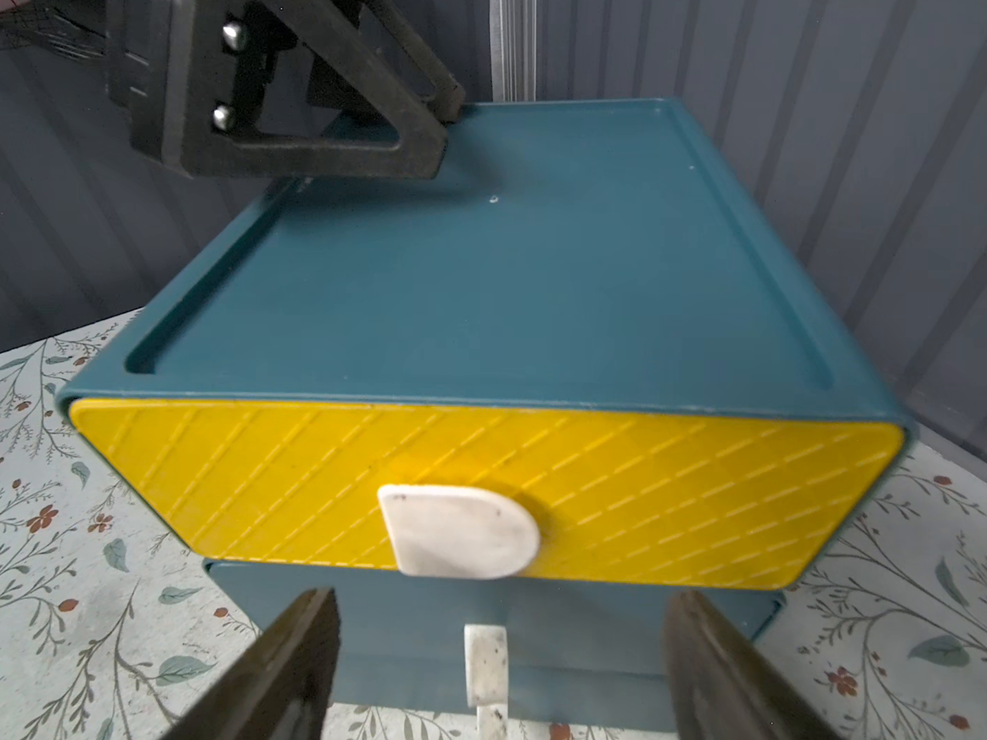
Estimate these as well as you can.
From the fingertips, the distance to the yellow drawer at 617,473 comes to thirty-seven millimetres.
